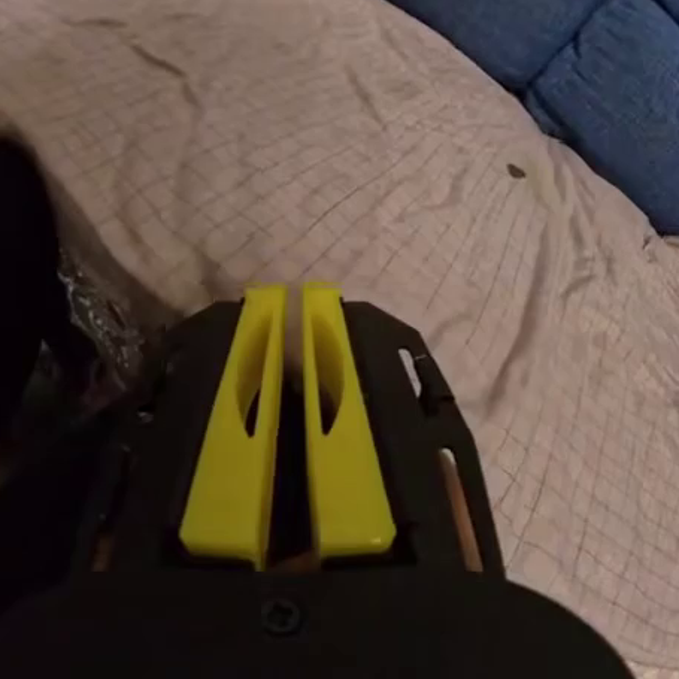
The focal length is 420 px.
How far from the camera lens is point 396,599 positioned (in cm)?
5.2

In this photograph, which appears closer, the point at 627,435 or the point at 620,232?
the point at 627,435

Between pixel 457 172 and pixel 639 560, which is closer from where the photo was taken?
pixel 639 560

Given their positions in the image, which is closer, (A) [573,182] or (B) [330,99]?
(B) [330,99]

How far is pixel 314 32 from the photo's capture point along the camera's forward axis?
57.3cm

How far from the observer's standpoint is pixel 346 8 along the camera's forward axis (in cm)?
71.3

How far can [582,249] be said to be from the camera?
540 millimetres

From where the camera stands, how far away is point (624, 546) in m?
0.296

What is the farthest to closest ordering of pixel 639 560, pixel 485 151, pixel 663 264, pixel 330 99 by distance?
pixel 663 264 > pixel 485 151 > pixel 330 99 > pixel 639 560

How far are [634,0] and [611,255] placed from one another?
0.727 m

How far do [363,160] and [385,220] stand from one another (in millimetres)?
88

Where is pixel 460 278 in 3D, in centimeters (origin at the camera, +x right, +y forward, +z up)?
(11.2, 37.7, 5.5)

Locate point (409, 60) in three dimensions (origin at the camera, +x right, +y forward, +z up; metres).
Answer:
(0.138, 0.673, 0.516)

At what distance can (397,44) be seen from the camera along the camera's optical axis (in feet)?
2.306

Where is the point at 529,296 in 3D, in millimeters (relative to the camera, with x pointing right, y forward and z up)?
(198, 413, 42)

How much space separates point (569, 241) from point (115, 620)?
62.8 centimetres

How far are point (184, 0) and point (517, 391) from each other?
679 mm

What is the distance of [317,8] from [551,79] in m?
0.571

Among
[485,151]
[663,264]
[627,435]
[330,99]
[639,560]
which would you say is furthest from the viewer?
[663,264]

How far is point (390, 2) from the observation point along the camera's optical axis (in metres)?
0.822

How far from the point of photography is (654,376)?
0.457 metres

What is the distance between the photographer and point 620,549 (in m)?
0.292

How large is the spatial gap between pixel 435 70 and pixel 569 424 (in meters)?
0.691
